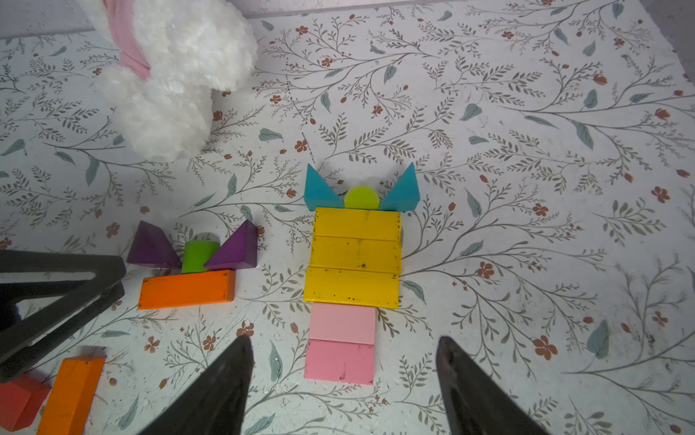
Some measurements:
How far must I push the gripper forward so the fingertips line up with the lime cylinder at x=362, y=198? Roughly is fine. Reply in plain English. -> About 16 cm.
Which way is the green cylinder at x=199, y=256 from the gripper, left or right? Reply in plain English. -> Left, that's it.
distance camera the green cylinder at x=199, y=256
Roughly is fine. Reply in plain English. -> Looks like 25 cm.
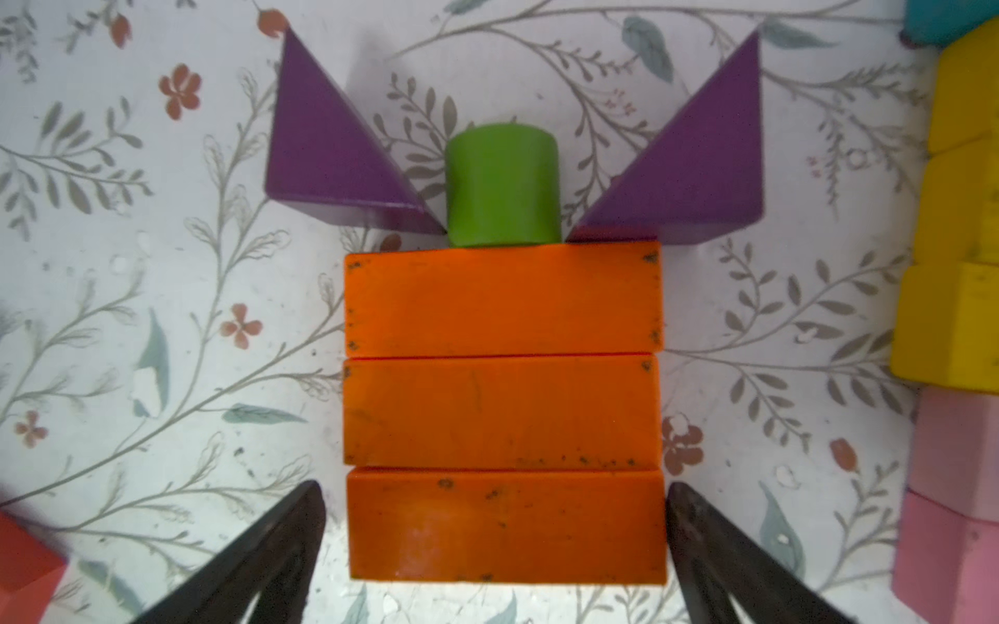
How far must I push the gripper forward so the fingertips line up with the lime-green cylinder at x=502, y=186? Roughly is fine. Reply in plain English. -> About 4 cm.
